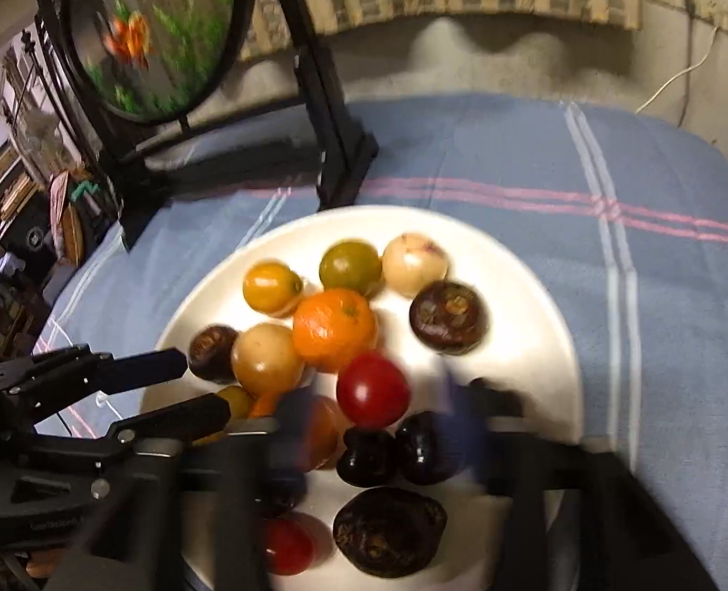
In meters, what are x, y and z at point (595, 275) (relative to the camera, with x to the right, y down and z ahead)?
(0.140, -0.010, 0.160)

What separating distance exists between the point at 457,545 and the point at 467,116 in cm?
37.3

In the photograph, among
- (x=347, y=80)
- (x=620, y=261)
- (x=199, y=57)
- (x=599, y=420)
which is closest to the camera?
(x=599, y=420)

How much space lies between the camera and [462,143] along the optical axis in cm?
27.6

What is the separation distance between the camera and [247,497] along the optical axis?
0.053 meters

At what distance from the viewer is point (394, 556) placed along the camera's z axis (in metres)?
0.099

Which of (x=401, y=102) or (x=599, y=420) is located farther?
(x=401, y=102)

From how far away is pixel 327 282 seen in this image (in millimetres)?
195

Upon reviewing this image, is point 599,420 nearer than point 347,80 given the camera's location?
Yes

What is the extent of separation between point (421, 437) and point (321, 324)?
73 mm

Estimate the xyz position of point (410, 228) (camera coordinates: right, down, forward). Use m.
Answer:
(0.030, -0.043, 0.206)

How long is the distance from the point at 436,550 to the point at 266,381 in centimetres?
12.1

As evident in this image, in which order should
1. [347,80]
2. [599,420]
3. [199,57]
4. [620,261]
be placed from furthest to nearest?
[347,80] → [199,57] → [620,261] → [599,420]

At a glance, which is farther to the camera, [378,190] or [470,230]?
[378,190]

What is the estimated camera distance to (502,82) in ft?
2.163

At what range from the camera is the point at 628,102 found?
1.681ft

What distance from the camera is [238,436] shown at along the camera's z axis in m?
0.074

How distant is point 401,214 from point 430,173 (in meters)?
0.082

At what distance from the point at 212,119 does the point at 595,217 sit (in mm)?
351

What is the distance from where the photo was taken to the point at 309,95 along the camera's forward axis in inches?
8.50

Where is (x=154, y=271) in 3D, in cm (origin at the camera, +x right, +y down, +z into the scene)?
(-23.8, -2.5, 31.2)

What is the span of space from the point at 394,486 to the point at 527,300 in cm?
11.4

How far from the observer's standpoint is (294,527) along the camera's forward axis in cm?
11.9
